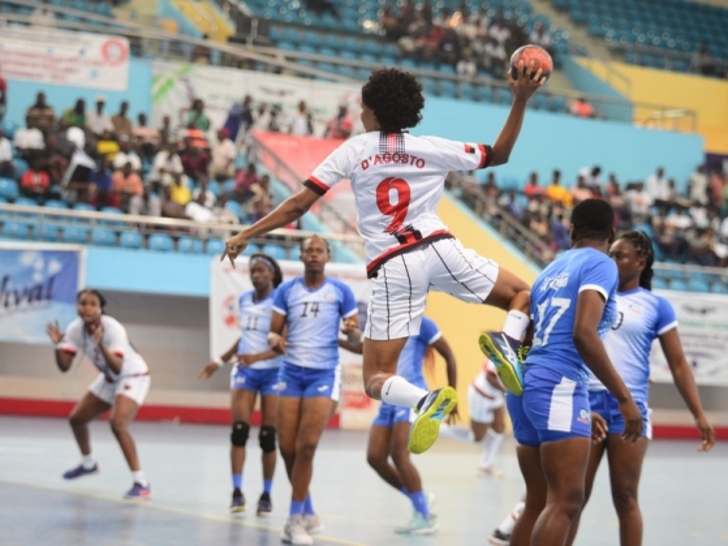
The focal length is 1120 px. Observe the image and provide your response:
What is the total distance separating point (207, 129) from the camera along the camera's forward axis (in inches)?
874

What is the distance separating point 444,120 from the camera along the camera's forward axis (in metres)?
25.9

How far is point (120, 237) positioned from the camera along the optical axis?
18370 mm

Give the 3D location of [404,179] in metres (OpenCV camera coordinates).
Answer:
(0.22, -0.52, 6.19)

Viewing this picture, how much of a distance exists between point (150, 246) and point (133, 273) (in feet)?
2.02

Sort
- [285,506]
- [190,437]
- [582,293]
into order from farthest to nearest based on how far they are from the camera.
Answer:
[190,437] > [285,506] > [582,293]

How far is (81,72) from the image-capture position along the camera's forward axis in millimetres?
21644

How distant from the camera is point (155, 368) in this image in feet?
64.5

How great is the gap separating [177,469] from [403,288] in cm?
715

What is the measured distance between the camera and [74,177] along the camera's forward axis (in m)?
18.8

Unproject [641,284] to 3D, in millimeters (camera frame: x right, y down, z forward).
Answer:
(1828, 77, 7412)

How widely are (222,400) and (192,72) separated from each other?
7016 mm

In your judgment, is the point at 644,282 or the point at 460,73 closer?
the point at 644,282

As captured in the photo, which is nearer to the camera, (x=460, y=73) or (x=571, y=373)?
(x=571, y=373)

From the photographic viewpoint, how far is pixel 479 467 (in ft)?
45.8

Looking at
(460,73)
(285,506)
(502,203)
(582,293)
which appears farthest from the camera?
(460,73)

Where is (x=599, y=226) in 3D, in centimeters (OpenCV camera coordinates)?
(126, -25, 603)

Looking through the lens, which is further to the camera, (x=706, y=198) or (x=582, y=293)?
(x=706, y=198)

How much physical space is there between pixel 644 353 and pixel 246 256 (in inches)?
493

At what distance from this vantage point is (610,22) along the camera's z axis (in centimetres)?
3363

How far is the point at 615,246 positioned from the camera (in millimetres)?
7110

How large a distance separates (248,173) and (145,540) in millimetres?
12909

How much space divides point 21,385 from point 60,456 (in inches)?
228
